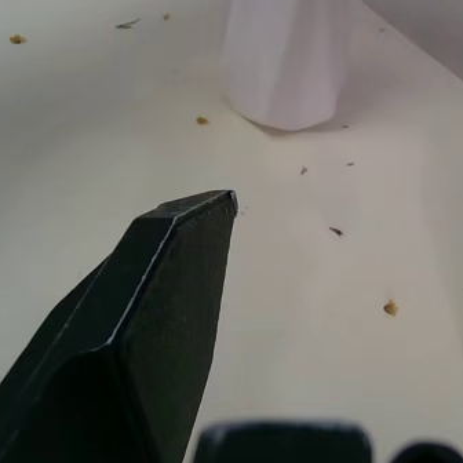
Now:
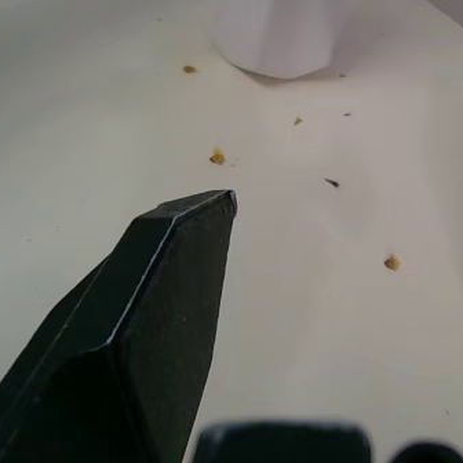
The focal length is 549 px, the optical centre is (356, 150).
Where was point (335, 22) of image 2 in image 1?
[339, 78]
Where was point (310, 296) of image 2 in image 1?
[313, 341]
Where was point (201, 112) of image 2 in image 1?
[213, 162]
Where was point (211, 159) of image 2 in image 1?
hidden
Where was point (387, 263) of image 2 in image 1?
[386, 309]
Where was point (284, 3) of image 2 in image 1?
[292, 62]
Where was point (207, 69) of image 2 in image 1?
[217, 120]
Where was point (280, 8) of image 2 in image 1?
[288, 67]
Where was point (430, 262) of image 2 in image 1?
[426, 308]
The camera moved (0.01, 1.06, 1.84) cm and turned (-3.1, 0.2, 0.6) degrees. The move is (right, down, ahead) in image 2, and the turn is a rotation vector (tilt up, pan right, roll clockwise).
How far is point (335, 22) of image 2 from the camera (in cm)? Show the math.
In image 1: (339, 78)
Lens distortion: small
With the camera's turn undone = (339, 78) rotated by (3.1, -0.2, -0.6) degrees = (336, 48)
Disparity in y = 48 - 22 = 26 px
Pixels from centre = 48 - 150 = -102 px
Depth = (focal length * move down - pixels from centre * move ahead) / disparity = (549 * 1.06 - (-102) * 1.84) / 26 = (581.94 - (-187.68)) / 26 = 769.62 / 26 = 29.6 cm
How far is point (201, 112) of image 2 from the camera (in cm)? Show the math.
In image 1: (213, 162)
Lens distortion: small
With the camera's turn undone = (213, 162) rotated by (3.1, -0.2, -0.6) degrees = (211, 134)
Disparity in y = 134 - 112 = 22 px
Pixels from centre = 134 - 150 = -16 px
Depth = (focal length * move down - pixels from centre * move ahead) / disparity = (549 * 1.06 - (-16) * 1.84) / 22 = (581.94 - (-29.44)) / 22 = 611.38 / 22 = 27.8 cm
